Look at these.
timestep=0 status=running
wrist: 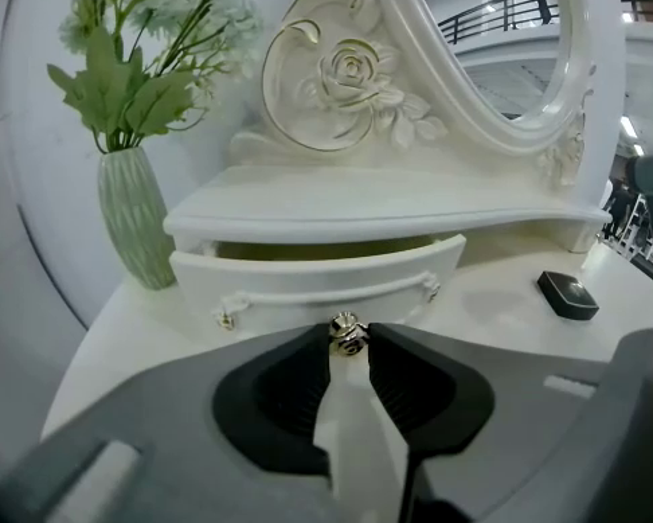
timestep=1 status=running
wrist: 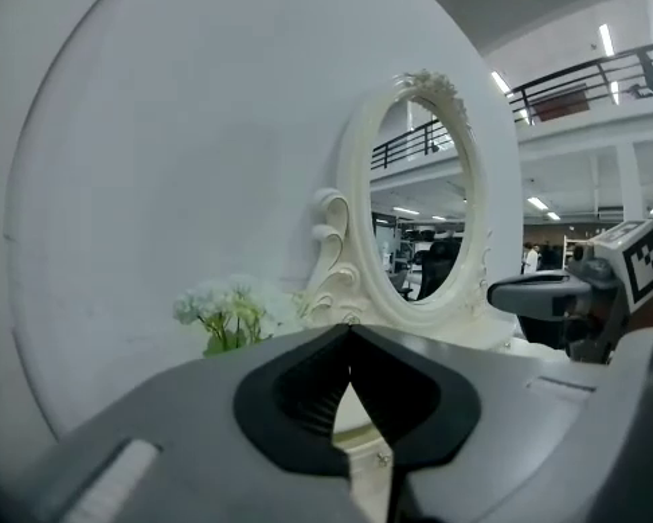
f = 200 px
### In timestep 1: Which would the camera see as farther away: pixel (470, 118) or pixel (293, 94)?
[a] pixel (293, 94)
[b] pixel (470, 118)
[b]

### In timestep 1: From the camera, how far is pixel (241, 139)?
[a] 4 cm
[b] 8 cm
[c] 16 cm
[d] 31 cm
[d]

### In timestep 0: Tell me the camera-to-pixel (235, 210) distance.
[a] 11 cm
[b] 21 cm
[a]

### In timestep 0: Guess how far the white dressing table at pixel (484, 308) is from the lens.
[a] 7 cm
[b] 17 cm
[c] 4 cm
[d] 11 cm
[b]

